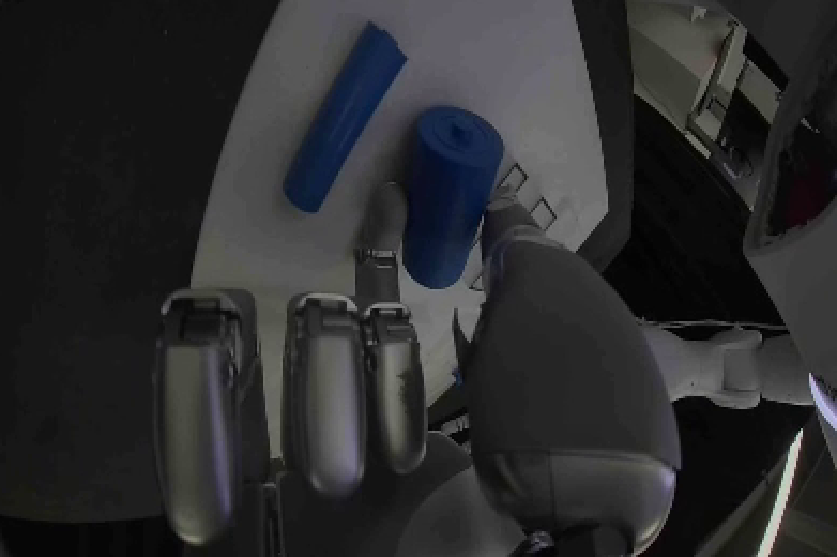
Work out how far the blue cylinder is from the blue rod. Answer in inches.
Answer:
Approx. 1.6 in
How much does the blue rod measure along its longest side, in inches?
Answer:
Approx. 2.1 in
